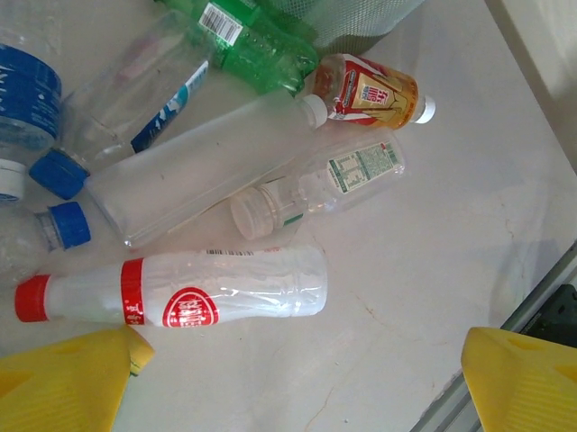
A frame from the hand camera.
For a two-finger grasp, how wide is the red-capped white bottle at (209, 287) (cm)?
5
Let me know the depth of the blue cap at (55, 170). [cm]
23
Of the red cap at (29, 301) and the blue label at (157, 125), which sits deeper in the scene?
blue label
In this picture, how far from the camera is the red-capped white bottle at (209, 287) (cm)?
24
